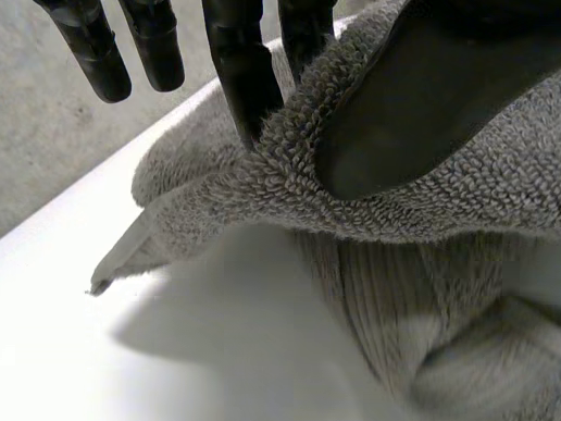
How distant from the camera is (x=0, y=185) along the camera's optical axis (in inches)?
21.85

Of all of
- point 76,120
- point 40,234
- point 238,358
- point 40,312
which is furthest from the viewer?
point 76,120

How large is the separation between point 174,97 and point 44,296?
1.563ft

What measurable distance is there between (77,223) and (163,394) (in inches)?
12.69

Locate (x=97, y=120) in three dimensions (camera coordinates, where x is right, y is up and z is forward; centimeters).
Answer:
(-27.6, 13.6, 65.2)

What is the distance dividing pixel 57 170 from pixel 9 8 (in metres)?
0.214

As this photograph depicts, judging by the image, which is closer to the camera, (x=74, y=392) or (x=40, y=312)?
(x=74, y=392)

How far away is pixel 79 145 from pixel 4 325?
1.141 ft

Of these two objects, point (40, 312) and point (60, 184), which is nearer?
point (40, 312)

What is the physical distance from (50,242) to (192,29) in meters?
0.490

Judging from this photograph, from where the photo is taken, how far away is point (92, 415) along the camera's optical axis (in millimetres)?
224

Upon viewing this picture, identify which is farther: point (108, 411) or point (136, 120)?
point (136, 120)

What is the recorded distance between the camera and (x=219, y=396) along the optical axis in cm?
20.1

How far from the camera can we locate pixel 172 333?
0.830 feet

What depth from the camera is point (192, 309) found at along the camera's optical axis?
0.263 meters

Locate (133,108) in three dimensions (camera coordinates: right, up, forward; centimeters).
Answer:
(-23.7, 16.5, 69.5)

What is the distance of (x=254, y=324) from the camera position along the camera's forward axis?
23.1cm

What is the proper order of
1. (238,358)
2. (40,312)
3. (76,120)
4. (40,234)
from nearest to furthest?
(238,358)
(40,312)
(40,234)
(76,120)

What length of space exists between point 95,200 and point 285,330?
1.258 feet

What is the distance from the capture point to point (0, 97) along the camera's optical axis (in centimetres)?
55.4

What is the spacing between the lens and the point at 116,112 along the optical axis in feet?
2.211

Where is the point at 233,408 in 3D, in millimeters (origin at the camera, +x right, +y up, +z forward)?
(-21, -90, 193)

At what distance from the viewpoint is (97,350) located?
0.269 m
